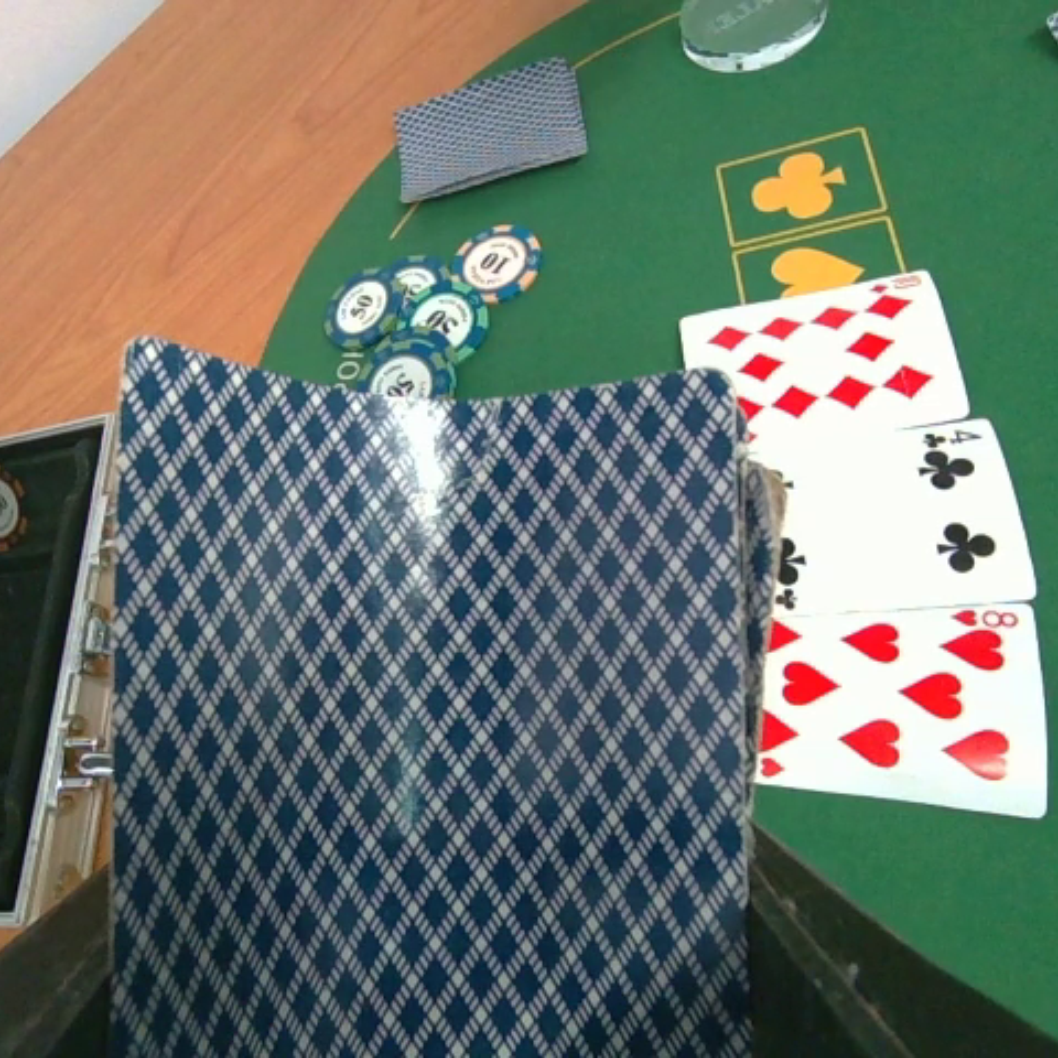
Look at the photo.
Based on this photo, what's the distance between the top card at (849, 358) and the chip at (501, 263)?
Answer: 14.5 cm.
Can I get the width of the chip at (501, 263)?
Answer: 3.3 cm.
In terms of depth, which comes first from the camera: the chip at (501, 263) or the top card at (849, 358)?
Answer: The top card.
